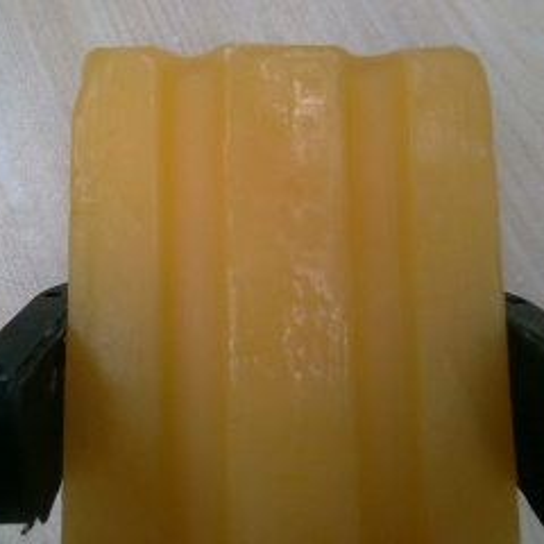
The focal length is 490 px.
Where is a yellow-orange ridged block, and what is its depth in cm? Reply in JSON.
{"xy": [279, 282], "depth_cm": 7.2}
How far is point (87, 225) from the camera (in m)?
0.07
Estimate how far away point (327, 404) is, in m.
0.07
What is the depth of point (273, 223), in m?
0.07
